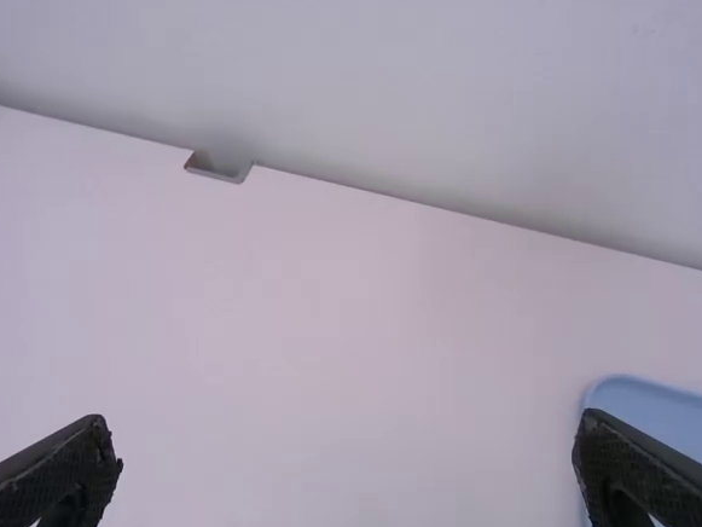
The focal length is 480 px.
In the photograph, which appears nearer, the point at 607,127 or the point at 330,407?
the point at 330,407

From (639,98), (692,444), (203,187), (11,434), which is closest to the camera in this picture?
(11,434)

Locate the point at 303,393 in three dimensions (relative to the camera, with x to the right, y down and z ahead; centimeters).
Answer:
(-3.4, 9.4, 34.3)

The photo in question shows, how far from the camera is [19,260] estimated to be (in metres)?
0.392

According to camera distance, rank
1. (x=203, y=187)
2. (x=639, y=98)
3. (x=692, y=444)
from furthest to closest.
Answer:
(x=203, y=187) → (x=639, y=98) → (x=692, y=444)

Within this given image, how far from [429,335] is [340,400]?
9.1cm

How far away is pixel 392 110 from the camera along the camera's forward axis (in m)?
0.431

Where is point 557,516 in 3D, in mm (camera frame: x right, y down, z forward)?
(134, 164, 306)

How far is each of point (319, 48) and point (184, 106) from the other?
0.167m

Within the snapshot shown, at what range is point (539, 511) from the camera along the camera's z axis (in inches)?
12.10

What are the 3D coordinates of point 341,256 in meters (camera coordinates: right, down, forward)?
(-0.009, -0.006, 0.422)

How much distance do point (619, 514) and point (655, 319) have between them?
38.8 cm

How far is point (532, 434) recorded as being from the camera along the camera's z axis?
0.338 metres

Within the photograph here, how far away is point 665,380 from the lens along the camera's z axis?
37.2 centimetres

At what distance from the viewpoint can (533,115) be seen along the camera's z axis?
1.323 ft

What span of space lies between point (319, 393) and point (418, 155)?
0.807 feet

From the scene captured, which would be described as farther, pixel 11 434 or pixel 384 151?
pixel 384 151

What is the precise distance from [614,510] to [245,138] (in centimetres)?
47.4

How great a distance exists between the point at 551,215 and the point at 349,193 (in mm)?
202

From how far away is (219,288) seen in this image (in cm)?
39.1

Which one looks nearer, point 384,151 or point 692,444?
point 692,444

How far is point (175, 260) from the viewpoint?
405 millimetres

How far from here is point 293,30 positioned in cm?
39.7
